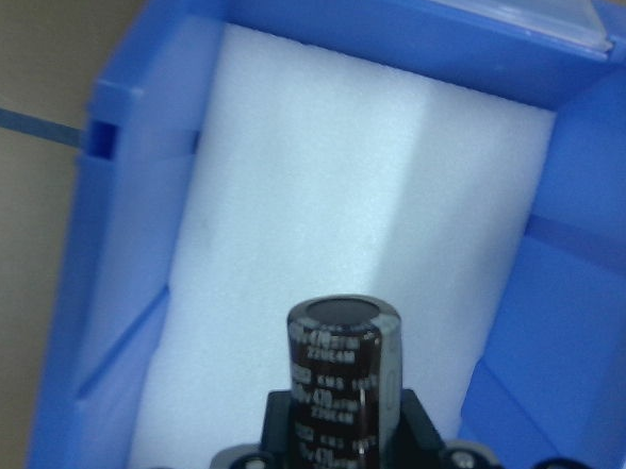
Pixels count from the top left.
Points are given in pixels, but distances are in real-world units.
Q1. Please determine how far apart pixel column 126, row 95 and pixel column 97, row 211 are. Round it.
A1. 4 cm.

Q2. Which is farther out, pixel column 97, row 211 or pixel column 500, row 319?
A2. Pixel column 500, row 319.

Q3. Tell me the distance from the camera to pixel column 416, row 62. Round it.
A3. 26 cm.

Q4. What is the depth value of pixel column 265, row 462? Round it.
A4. 11 cm.

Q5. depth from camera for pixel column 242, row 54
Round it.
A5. 26 cm.

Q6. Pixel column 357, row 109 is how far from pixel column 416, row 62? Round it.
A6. 4 cm.

